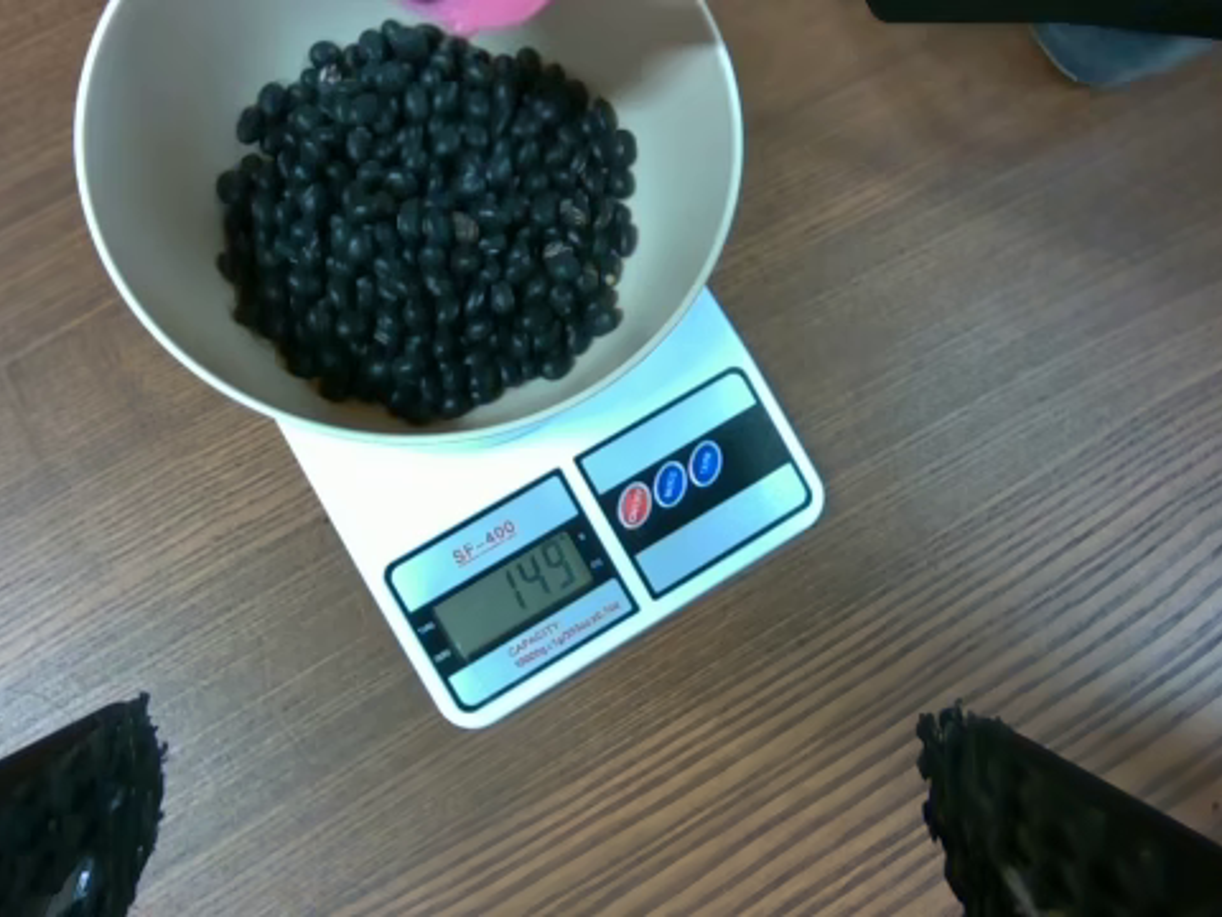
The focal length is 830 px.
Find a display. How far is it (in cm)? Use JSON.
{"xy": [540, 576], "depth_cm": 27.6}
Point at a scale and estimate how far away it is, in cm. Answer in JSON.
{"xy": [563, 533], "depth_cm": 27.7}
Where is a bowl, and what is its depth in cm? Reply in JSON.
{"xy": [184, 59], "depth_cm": 23.2}
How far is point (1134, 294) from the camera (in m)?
0.331
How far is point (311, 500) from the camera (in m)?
0.292
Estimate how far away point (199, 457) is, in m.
0.292
